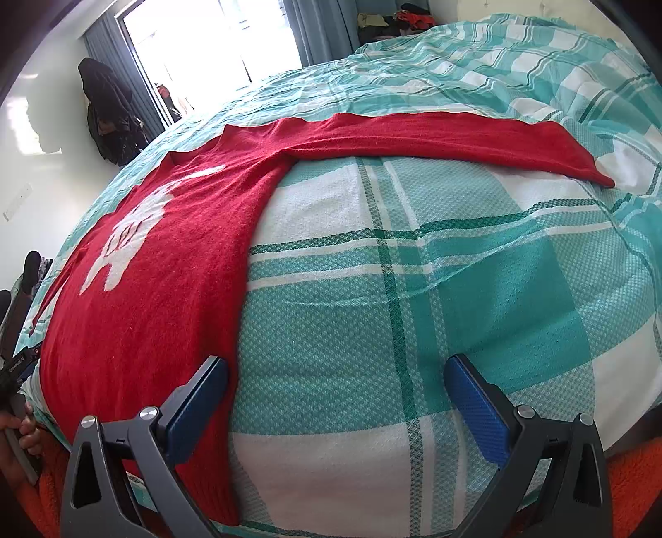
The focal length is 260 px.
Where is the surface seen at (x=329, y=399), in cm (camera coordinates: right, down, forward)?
(-0.2, 4.4, 9.2)

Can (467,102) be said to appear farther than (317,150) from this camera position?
Yes

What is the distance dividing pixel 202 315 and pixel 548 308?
166mm

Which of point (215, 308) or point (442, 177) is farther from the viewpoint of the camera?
point (442, 177)

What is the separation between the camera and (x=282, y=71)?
5.900ft

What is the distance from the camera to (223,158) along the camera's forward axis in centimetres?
28.8

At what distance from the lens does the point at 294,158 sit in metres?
0.212

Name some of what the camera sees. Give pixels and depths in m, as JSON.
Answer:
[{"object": "sweater", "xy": [165, 265], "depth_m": 0.148}]

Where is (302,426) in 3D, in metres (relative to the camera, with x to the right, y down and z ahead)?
(-0.013, 0.056, 0.088)

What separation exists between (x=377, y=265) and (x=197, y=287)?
0.098m

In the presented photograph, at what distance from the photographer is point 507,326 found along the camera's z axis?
0.090 meters

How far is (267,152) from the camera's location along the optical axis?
25.1 centimetres

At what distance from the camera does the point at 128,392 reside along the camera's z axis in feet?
0.326

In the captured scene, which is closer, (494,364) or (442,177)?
(494,364)

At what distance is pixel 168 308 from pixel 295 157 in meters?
0.167

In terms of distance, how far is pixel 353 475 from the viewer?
7.7 centimetres

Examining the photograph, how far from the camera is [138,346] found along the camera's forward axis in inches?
4.45

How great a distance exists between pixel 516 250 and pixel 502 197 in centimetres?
4.7
